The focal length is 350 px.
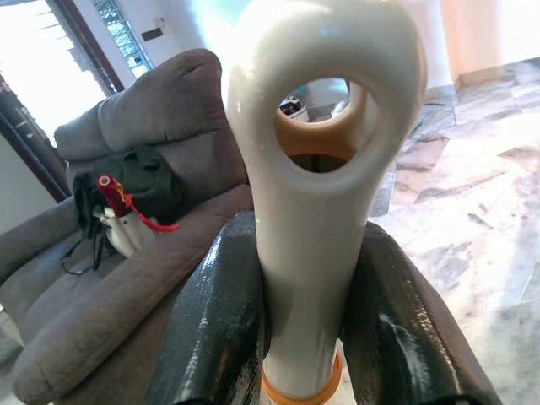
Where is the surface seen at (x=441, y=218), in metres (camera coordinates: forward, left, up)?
(1.247, -0.620, -0.069)

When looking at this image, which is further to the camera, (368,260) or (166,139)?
(166,139)

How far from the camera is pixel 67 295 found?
0.999 meters

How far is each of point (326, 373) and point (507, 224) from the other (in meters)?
1.258

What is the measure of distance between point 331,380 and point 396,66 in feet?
0.263

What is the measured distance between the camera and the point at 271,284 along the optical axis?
69mm

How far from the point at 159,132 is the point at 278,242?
0.990 meters

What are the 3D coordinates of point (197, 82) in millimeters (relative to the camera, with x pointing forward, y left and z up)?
(870, 190, 299)

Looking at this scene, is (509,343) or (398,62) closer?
(398,62)

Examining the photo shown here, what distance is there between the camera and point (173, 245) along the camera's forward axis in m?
0.825

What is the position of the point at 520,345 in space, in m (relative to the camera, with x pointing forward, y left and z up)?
(0.803, -0.584, -0.343)

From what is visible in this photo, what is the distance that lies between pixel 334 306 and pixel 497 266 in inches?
44.42

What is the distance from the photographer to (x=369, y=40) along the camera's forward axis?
0.250 ft

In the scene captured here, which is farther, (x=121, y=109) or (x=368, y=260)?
(x=121, y=109)

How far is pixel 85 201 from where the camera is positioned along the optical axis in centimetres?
105.3

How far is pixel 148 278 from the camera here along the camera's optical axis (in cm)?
79.3

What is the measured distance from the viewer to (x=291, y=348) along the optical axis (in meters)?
0.082

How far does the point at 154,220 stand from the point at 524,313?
3.166ft

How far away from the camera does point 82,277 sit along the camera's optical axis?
41.68 inches

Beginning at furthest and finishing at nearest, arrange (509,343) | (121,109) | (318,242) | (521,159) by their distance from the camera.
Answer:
(521,159)
(121,109)
(509,343)
(318,242)

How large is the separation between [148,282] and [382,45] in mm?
808

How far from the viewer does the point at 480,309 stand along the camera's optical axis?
2.962 ft

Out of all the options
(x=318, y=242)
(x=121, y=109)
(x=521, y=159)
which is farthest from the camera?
(x=521, y=159)
